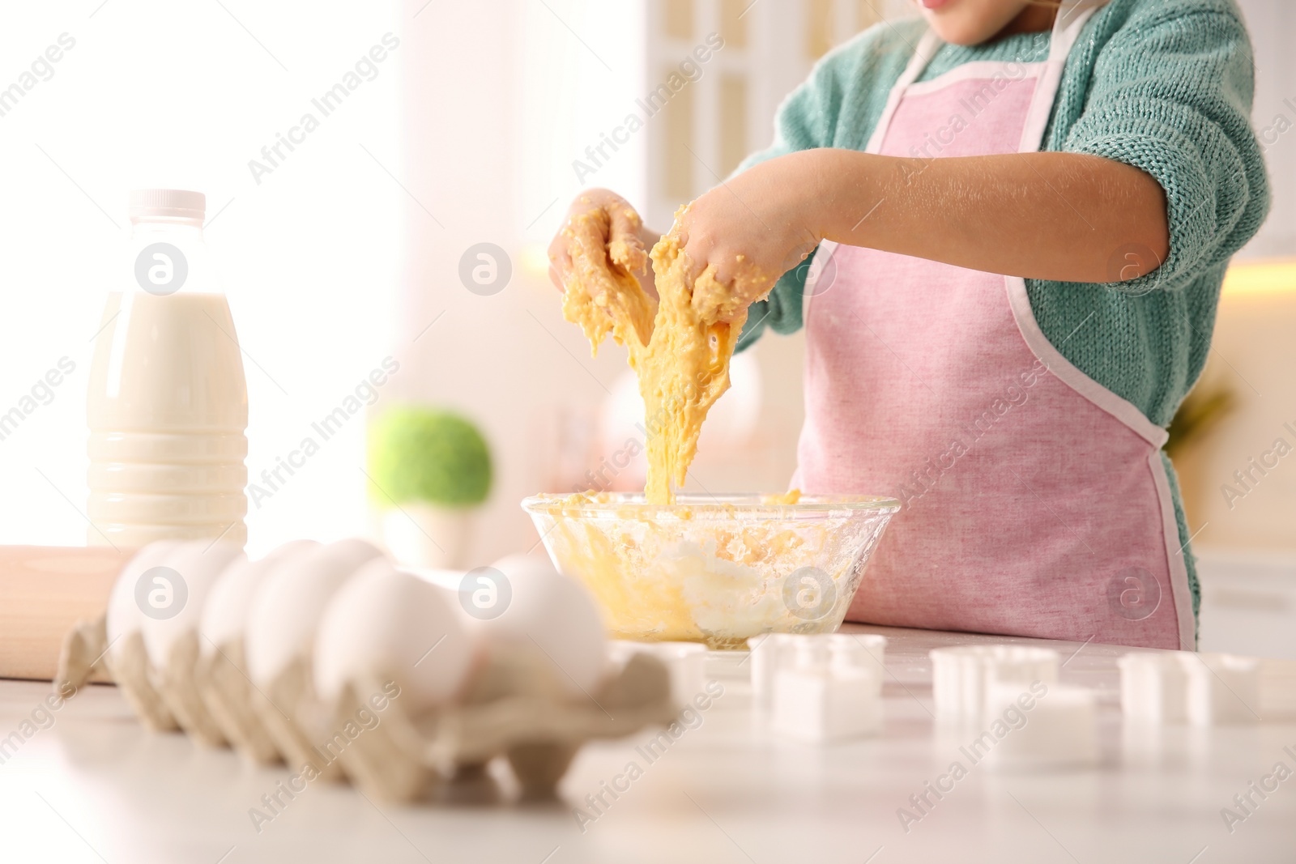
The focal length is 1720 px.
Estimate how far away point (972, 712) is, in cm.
63.0
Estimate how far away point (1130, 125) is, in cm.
83.5
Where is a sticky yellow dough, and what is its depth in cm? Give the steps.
Pixel: (658, 332)
Endpoints: (622, 213), (682, 485)
Size in pixels = √((682 - 622)² + (485 - 213)²) = 279 px
Actual size ≈ 14.3 cm
Distance = focal length × actual size / size in pixels = 1720 × 14.3 / 279 = 88.2 cm
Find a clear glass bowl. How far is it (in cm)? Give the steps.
Pixel: (714, 559)
Endpoints: (548, 552), (865, 565)
Size in pixels = √((865 - 548)² + (565 - 552)²) = 317 px
Actual size ≈ 14.8 cm
Distance = focal length × actual size / size in pixels = 1720 × 14.8 / 317 = 80.3 cm
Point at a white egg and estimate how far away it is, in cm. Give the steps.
Pixel: (393, 637)
Endpoints: (324, 617), (471, 661)
Size in pixels = √((471 - 324)² + (661 - 617)²) = 153 px
Actual size ≈ 4.8 cm
Distance = focal length × actual size / size in pixels = 1720 × 4.8 / 153 = 54.0 cm
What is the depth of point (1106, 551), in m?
0.94
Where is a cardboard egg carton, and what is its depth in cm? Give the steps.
Pixel: (376, 714)
Endpoints: (55, 683), (671, 719)
Size in pixels = √((671 - 55)² + (719 - 683)²) = 617 px
Actual size ≈ 19.4 cm
Distance = focal length × actual size / size in pixels = 1720 × 19.4 / 617 = 54.1 cm
